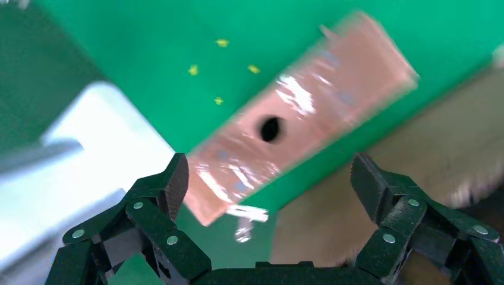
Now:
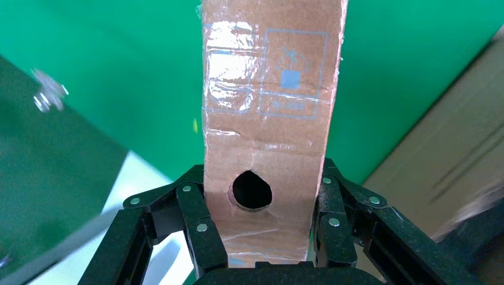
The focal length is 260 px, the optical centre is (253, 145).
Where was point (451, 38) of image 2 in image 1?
[456, 54]
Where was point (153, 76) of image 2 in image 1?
out of view
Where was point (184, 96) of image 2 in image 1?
[184, 24]
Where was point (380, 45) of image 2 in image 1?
[397, 38]
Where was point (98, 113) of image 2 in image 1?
[69, 10]
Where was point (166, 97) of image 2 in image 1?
[162, 17]
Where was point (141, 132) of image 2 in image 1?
[120, 48]
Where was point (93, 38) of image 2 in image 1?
out of view
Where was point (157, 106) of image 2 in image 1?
[148, 25]
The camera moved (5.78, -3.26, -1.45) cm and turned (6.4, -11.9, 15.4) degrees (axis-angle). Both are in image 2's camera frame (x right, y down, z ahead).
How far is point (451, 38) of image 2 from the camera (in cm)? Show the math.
In image 1: (456, 54)
Lens distortion: small
Without the rotation = (456, 54) rotated by (-6.4, 11.9, -15.4) degrees = (511, 6)
Disparity in x = 511 - 451 = 60 px
Pixels from centre = 511 - 253 = 258 px
Depth = (focal length × move right - pixels from centre × move ahead) / disparity = (260 × 5.78 - 258 × (-1.45)) / 60 = (1502.8 - (-374.1)) / 60 = 1876.9 / 60 = 31.3 cm
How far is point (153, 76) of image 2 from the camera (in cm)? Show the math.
In image 1: out of view, so can't triangulate
Estimated depth ≈ 45.1 cm
